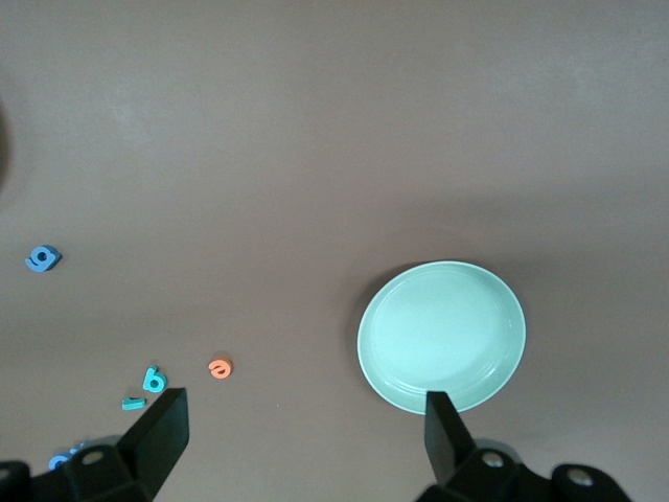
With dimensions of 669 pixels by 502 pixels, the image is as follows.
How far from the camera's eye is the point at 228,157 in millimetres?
438

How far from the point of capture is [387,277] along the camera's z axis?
477 millimetres

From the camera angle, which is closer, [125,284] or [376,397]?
[125,284]

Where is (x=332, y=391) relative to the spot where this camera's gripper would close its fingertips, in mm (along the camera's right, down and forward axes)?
(5, 117, 350)

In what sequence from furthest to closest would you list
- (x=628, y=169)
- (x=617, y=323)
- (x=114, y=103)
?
(x=617, y=323), (x=628, y=169), (x=114, y=103)

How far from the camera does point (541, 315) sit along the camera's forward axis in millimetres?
493

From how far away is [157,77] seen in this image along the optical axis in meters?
0.42

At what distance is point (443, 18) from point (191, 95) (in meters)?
0.27

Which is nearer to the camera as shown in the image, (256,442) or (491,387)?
(491,387)

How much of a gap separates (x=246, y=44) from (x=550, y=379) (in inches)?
21.09

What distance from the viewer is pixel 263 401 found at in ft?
1.69

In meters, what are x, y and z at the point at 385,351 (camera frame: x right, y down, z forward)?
(0.059, 0.121, 0.494)

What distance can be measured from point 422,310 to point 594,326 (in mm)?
219

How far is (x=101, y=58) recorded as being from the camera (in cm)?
41.1

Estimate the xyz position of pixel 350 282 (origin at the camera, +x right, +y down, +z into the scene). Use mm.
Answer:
(16, 36, 478)

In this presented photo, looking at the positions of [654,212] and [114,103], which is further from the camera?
[654,212]

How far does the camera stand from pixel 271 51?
0.41m

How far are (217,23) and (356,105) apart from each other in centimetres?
16.2

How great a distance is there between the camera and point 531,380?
51.6cm

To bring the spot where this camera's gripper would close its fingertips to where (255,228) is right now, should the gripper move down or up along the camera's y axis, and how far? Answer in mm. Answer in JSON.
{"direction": "up", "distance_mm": 87}

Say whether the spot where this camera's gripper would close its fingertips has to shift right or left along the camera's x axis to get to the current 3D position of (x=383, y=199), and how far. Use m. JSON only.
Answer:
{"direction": "right", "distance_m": 0.062}

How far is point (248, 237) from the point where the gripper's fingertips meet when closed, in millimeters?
320

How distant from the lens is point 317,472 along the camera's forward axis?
1.789ft

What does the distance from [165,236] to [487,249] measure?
371 millimetres

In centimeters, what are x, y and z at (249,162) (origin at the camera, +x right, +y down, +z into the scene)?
(-9.6, -9.8, 44.0)

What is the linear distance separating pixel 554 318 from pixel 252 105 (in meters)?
0.43

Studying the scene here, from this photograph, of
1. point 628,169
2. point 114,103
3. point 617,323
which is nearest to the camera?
point 114,103
